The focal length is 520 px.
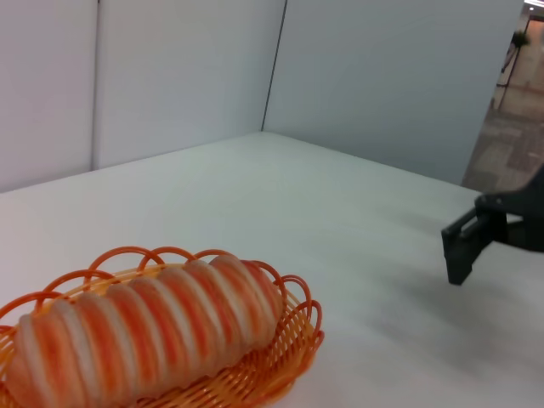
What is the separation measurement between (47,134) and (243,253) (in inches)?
9.25

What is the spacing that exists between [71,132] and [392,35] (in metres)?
0.503

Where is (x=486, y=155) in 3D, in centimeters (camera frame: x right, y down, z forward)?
(133.6, -30.7, 316.9)

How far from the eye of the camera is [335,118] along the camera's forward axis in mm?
860

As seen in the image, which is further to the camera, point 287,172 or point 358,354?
point 287,172

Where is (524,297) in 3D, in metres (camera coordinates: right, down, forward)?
(0.227, 0.080, 0.461)

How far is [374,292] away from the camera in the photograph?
0.418 metres

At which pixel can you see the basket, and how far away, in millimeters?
(280, 365), 290 millimeters

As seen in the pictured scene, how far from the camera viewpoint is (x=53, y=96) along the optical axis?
505 millimetres

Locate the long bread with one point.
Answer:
(145, 331)

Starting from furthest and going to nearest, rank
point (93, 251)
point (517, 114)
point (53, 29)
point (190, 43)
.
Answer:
point (517, 114) → point (190, 43) → point (53, 29) → point (93, 251)

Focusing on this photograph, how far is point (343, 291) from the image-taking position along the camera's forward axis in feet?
1.354

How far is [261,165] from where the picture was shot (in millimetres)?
702

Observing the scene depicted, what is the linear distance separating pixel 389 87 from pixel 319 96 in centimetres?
11.5

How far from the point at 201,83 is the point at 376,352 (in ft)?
1.566

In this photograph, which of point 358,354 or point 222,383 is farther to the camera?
point 358,354

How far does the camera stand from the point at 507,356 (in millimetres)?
368

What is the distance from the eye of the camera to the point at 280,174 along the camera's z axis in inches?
26.59

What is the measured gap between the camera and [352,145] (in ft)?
2.828
